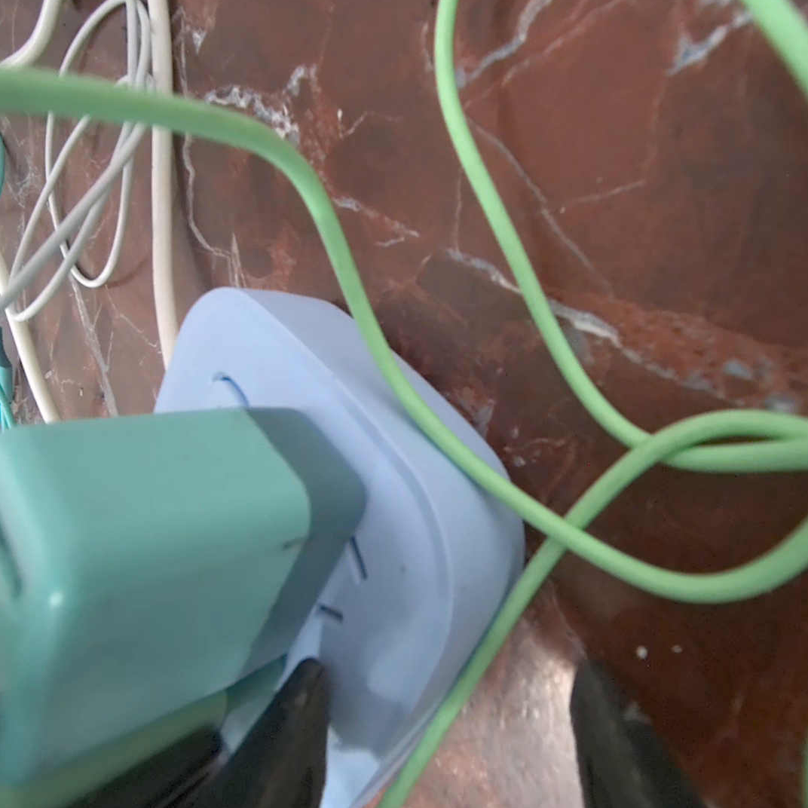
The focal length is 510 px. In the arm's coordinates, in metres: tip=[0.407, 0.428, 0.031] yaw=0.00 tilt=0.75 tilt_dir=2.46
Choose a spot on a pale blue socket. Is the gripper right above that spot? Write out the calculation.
Pale blue socket: pixel (428, 555)
Going straight down, the gripper lands at: (438, 682)
Error right in the image ~ 0.006 m
Error up in the image ~ 0.025 m
Image right, in the arm's axes = (cos(yaw), sin(yaw)) = (cos(0.00), sin(0.00)) = (1.000, 0.000)
Image up, in the arm's axes = (-sin(yaw), cos(yaw)) = (0.000, 1.000)
Move = error right * image right + error up * image up = 0.006 * (1.000, 0.000) + 0.025 * (0.000, 1.000) = (0.006, 0.025) m
New position = tip + move = (0.407, 0.428) + (0.006, 0.025) = (0.413, 0.453) m
Length of the move = sqrt(0.006**2 + 0.025**2) = 0.026 m
Lined up (within 0.02 m)? 0.026 >= 0.02, so no
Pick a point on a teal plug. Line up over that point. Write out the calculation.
Teal plug: pixel (148, 562)
Going straight down, the gripper lands at: (438, 682)
Error right in the image ~ -0.011 m
Error up in the image ~ 0.031 m
Image right, in the arm's axes = (cos(yaw), sin(yaw)) = (cos(0.00), sin(0.00)) = (1.000, 0.000)
Image up, in the arm's axes = (-sin(yaw), cos(yaw)) = (0.000, 1.000)
Move = error right * image right + error up * image up = -0.011 * (1.000, 0.000) + 0.031 * (0.000, 1.000) = (-0.011, 0.031) m
New position = tip + move = (0.407, 0.428) + (-0.011, 0.031) = (0.396, 0.459) m
Length of the move = sqrt((-0.011)**2 + 0.031**2) = 0.033 m
Lined up before moving (within 0.02 m)? 0.033 >= 0.02, so no
